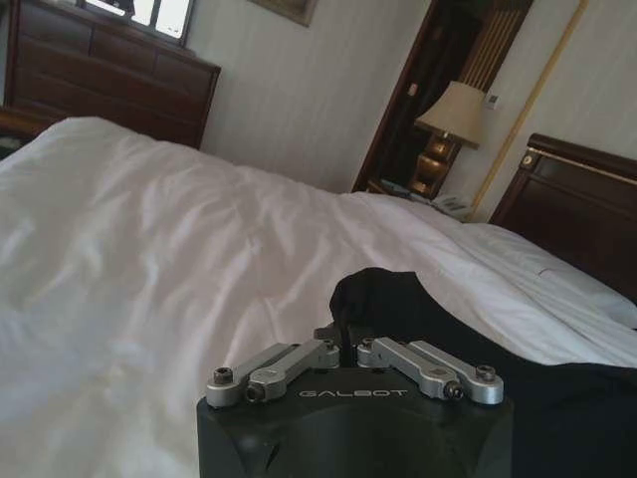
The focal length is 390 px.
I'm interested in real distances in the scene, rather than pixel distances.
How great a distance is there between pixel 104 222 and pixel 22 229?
13.8 centimetres

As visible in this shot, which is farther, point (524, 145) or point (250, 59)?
point (250, 59)

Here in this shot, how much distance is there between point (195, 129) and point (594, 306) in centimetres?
250.1

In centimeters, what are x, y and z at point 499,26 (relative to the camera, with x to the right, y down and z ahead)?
(116.9, -142.3, 254.2)

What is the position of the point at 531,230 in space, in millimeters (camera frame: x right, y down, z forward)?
(1116, -73, 2056)

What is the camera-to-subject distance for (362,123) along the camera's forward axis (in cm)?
363.8

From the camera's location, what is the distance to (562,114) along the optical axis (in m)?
2.06

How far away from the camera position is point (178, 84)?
256.8cm

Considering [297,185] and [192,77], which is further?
[192,77]

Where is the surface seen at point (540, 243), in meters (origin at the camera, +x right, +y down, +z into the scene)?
(1.131, -0.005, 1.998)

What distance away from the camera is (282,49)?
3.13m

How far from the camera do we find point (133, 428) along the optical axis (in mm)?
379

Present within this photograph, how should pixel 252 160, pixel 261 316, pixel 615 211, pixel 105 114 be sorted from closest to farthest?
pixel 261 316 < pixel 615 211 < pixel 105 114 < pixel 252 160

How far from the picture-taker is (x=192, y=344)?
50.2cm

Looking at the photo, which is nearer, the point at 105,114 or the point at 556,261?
the point at 556,261

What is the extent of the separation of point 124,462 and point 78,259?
13.02 inches

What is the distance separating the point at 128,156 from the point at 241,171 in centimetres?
42.4

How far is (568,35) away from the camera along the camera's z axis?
2111 millimetres

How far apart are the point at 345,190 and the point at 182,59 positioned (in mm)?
1900

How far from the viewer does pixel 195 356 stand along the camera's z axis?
484 millimetres

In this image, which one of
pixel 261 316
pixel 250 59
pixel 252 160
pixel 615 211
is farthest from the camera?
pixel 252 160

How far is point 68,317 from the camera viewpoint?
1.518 ft

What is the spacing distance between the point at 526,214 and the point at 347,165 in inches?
77.57
